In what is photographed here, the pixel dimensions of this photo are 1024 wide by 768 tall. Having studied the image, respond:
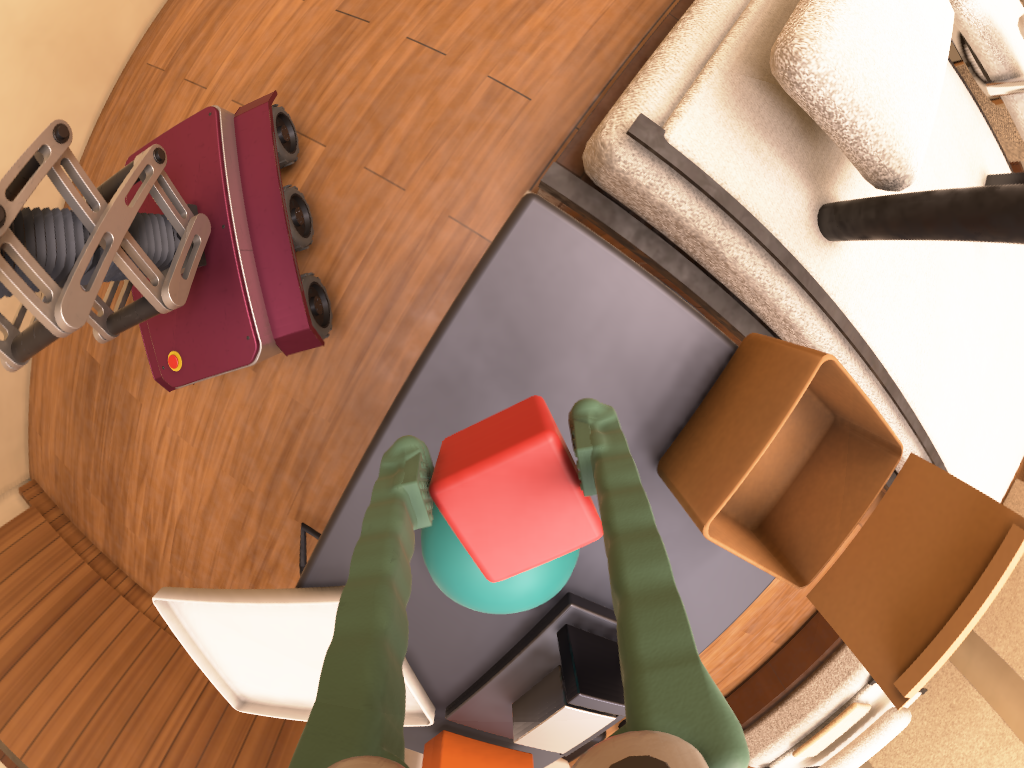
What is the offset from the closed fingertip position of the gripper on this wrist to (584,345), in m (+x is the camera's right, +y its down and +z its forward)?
(0.053, -0.051, 0.111)

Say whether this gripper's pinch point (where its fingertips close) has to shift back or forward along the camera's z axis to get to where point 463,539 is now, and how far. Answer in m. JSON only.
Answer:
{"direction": "back", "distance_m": 0.023}

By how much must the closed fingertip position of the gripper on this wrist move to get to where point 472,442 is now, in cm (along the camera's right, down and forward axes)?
(-1.1, -0.3, -0.7)

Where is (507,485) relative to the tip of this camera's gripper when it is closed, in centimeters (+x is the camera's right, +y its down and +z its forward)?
(0.3, 0.9, -2.8)

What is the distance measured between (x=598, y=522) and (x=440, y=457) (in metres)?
0.066

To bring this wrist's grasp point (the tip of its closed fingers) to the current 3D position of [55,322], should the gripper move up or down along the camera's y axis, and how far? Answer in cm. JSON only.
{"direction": "up", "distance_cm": 10.6}

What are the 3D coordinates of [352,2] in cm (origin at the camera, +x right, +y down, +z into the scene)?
(-44.6, -106.8, 81.0)

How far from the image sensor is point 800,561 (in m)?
0.257

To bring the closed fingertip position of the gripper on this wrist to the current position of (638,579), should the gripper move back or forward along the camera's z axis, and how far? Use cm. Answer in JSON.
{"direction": "back", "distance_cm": 9.8}

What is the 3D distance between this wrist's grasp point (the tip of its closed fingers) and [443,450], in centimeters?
2.3

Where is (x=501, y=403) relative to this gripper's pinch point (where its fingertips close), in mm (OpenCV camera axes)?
(-3, -13, 119)

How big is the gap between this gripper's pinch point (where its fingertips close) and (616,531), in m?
0.085

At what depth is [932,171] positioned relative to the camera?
20.81 inches

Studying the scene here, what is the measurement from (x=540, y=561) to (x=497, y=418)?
0.061 meters

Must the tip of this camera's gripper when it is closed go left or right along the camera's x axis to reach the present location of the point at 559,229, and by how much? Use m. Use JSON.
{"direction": "right", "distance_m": 0.035}

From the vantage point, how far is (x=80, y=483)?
1.145 meters

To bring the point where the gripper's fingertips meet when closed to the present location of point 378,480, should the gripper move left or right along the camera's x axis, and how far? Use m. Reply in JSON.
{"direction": "left", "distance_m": 0.043}

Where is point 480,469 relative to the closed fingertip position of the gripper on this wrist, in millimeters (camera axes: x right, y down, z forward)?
(-6, 3, -29)

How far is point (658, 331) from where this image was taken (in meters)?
0.282

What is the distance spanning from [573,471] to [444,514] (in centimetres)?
4.8
